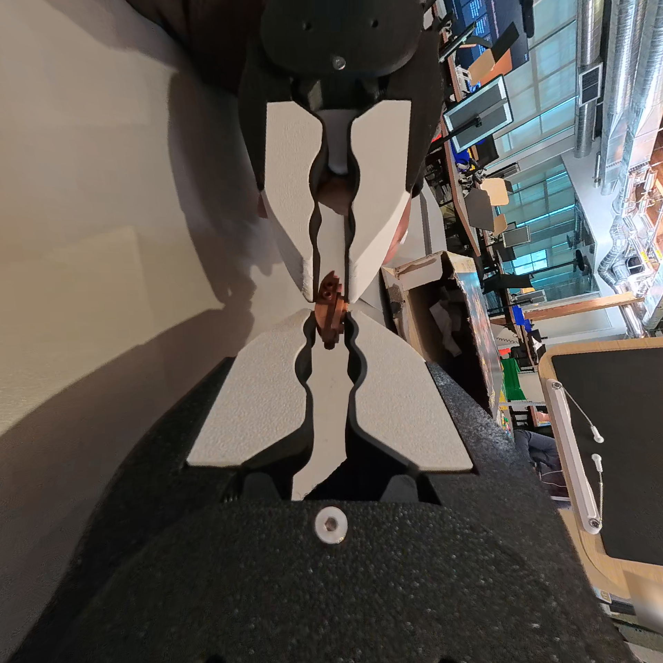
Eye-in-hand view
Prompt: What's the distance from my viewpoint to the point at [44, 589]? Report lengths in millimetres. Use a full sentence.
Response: The point at [44, 589] is at a depth of 96 millimetres.

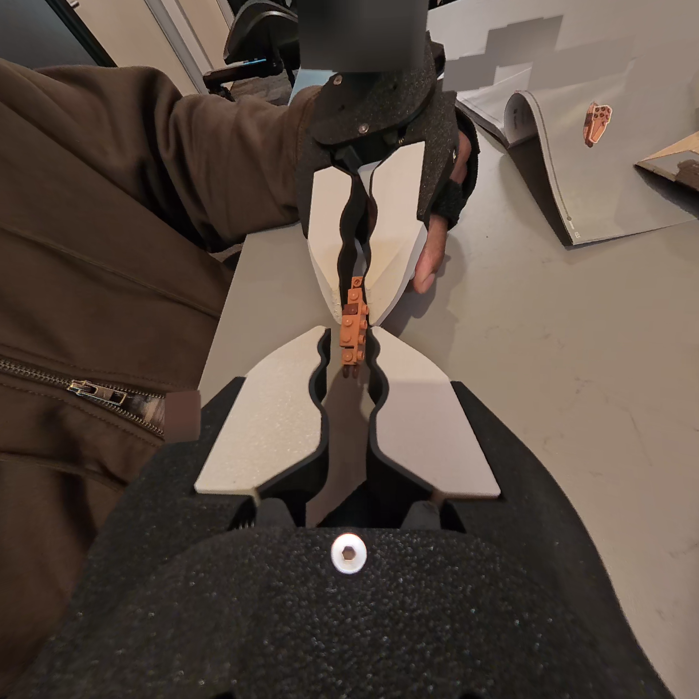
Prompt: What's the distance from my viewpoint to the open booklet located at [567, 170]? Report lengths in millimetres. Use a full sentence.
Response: The open booklet located at [567, 170] is at a depth of 220 millimetres.

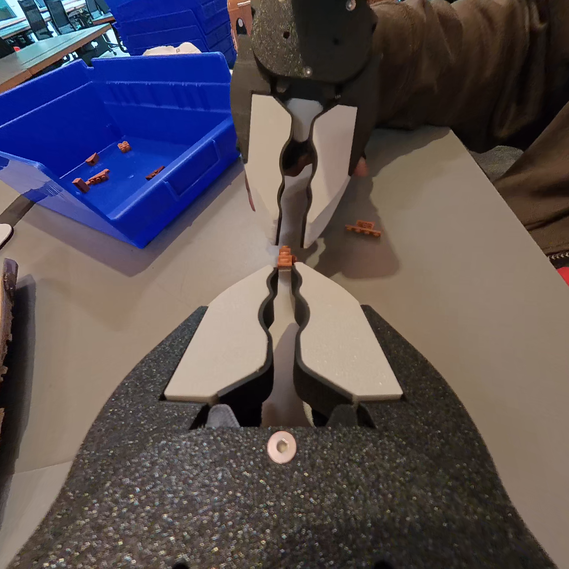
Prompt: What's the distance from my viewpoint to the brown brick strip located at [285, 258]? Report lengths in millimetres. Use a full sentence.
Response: The brown brick strip located at [285, 258] is at a depth of 138 millimetres.

